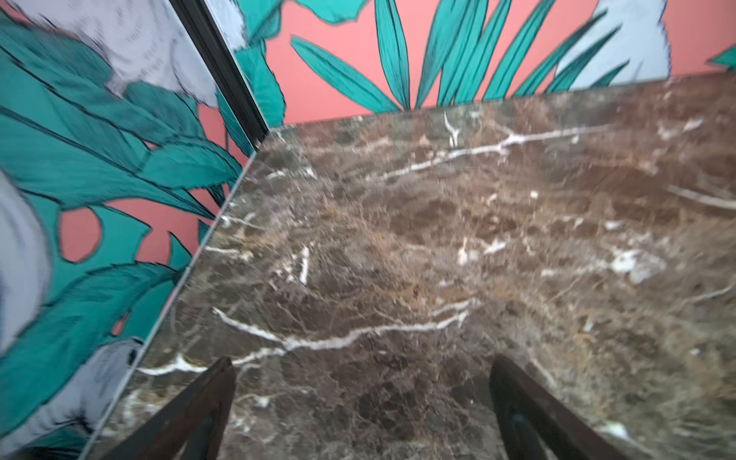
Estimate how far from the lens pixel x=207, y=117 is. In centimeters, please. Return JSON.
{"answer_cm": 38.9}

Of pixel x=362, y=397 and pixel x=646, y=45, which sits deeper in the scene? Return JSON.
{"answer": "pixel x=646, y=45"}

Looking from the camera, how much further away is pixel x=639, y=93 than pixel x=654, y=432? In centimeters, please. Return JSON.
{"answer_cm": 16.6}

Of the two, pixel x=384, y=363 and pixel x=455, y=148, which is closest to the camera? Return JSON.
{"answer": "pixel x=384, y=363"}

